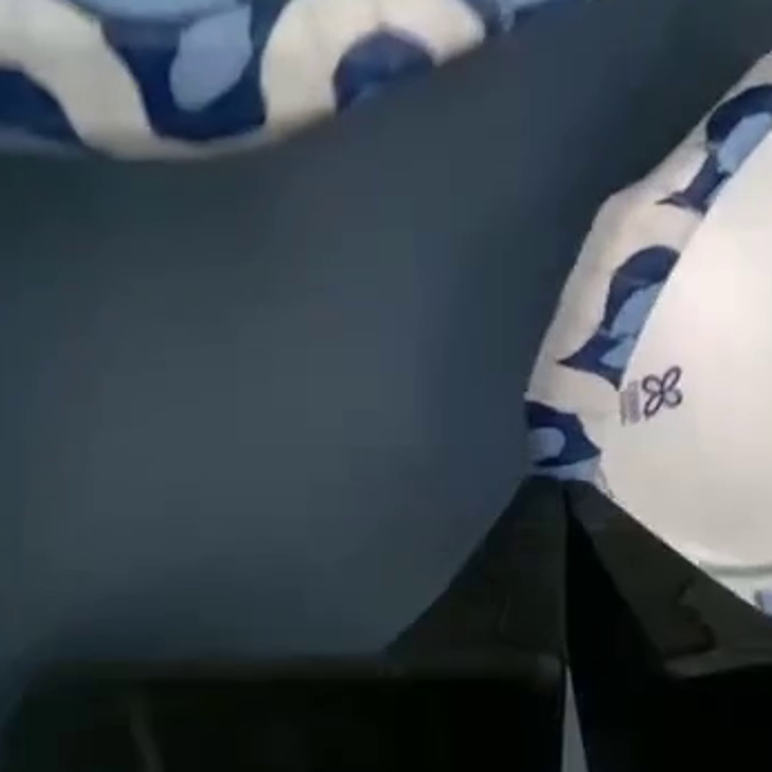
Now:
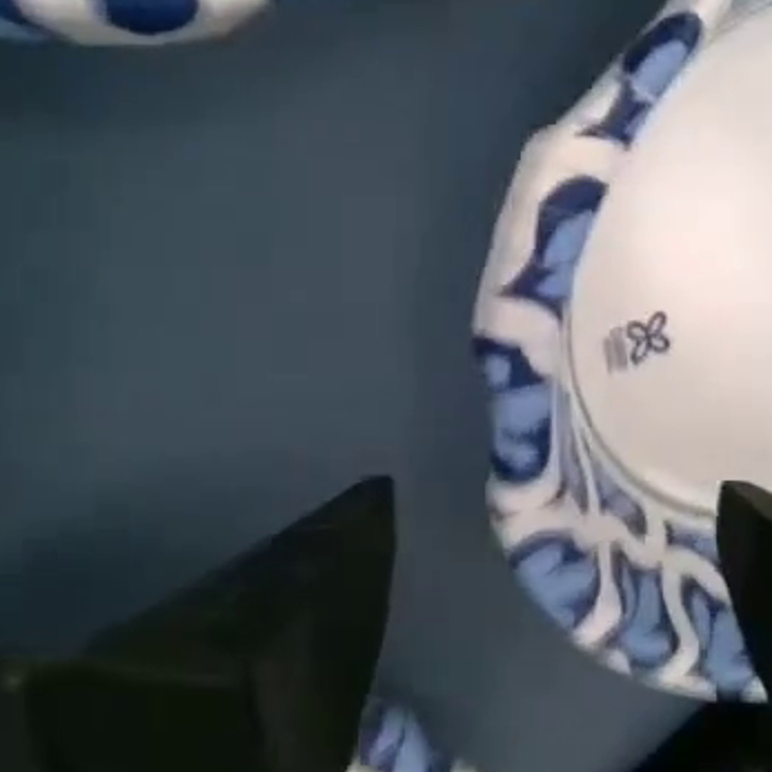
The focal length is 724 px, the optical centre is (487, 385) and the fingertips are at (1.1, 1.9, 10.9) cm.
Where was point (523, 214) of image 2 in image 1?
[595, 281]
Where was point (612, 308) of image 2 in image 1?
[640, 366]
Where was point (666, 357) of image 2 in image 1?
[676, 410]
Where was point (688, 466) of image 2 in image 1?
[688, 516]
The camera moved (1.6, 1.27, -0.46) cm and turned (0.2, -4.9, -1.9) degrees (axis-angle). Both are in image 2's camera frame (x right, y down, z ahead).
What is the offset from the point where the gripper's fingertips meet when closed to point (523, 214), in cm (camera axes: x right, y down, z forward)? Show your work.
Match in image 1: (595, 281)
Lens distortion: small
With the camera's turn undone = (595, 281) rotated by (-0.2, 4.9, 1.9) degrees = (663, 287)
Disparity in x = 663 − 523 = 140 px
Pixels from centre = 663 − 487 = 176 px
Depth = (focal length × move right − pixels from centre × move ahead) / disparity = (724 × 1.6 − 176 × (-0.46)) / 140 = (1158.4 − (-80.96)) / 140 = 1239.36 / 140 = 8.9 cm
Right of the camera = (x − centre x) × depth / focal length = (523 − 487) × 8.9 / 724 = 0.4 cm
Down from the camera = (y − centre y) × depth / focal length = (214 − 385) × 8.9 / 724 = -2.1 cm
From the fingertips = (right, down, depth) − fingertips = (0.4, -2.1, 8.9) − (1.1, 1.9, 10.9) = (-0.7, -4.0, -2.0) cm
Between the fingers? no
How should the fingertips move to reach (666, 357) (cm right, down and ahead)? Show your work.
Match in image 1: (676, 410)
Lens distortion: small
With the camera's turn undone = (676, 410) rotated by (-0.2, 4.9, 1.9) degrees = (743, 421)
Disparity in x = 743 − 666 = 77 px
Pixels from centre = 743 − 487 = 256 px
Depth = (focal length × move right − pixels from centre × move ahead) / disparity = (724 × 1.6 − 256 × (-0.46)) / 77 = (1158.4 − (-117.76)) / 77 = 1276.16 / 77 = 16.6 cm
Right of the camera = (x − centre x) × depth / focal length = (666 − 487) × 16.6 / 724 = 4.1 cm
Down from the camera = (y − centre y) × depth / focal length = (357 − 385) × 16.6 / 724 = -0.6 cm
From the fingertips = (right, down, depth) − fingertips = (4.1, -0.6, 16.6) − (1.1, 1.9, 10.9) = (3.0, -2.5, 5.7) cm
Between the fingers? no
